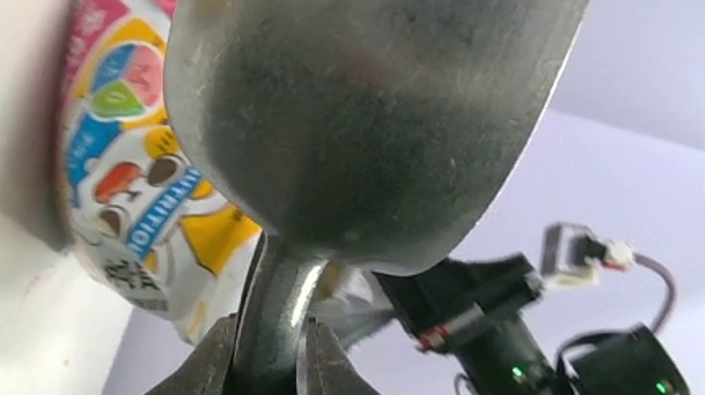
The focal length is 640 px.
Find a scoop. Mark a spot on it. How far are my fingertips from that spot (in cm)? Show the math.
Where the fingertips would meet: pixel (269, 311), depth ≈ 14.9 cm
Scoop: pixel (391, 44), depth ≈ 8.8 cm
Forward = object depth - fingertip depth = 8.8 - 14.9 = -6.1 cm
Right of the fingertips ≈ 1.9 cm
Down from the fingertips ≈ -4.5 cm
Total distance = sqrt(forward^2 + right^2 + down^2) = sqrt((-6.1)^2 + 1.9^2 + (-4.5)^2) = 7.8 cm
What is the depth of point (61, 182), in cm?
45.3
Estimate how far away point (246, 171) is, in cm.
10.1
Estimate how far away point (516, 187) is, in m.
0.992
